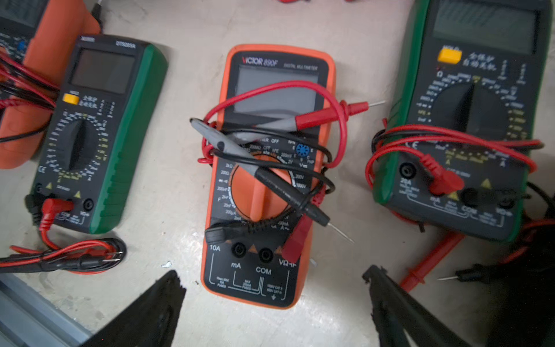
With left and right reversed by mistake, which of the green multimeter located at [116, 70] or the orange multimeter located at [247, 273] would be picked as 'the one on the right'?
the green multimeter
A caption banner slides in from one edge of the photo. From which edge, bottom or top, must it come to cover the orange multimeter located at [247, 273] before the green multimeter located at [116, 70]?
bottom
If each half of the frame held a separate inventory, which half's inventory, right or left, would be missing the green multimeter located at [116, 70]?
right
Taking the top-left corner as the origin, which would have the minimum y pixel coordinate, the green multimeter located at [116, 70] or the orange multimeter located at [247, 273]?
the green multimeter
